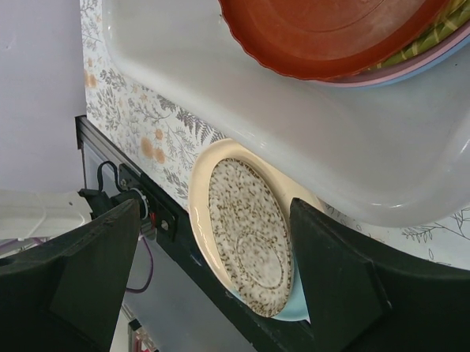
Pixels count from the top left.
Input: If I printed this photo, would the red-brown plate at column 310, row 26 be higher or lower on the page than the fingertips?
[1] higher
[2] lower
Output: 1
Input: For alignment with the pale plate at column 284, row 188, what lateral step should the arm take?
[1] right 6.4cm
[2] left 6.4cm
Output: 1
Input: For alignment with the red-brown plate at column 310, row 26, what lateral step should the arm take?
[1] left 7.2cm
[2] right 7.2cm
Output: 2
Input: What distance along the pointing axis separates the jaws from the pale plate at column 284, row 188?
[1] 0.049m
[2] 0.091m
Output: 2
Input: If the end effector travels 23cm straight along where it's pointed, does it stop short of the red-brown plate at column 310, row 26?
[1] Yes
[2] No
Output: 2
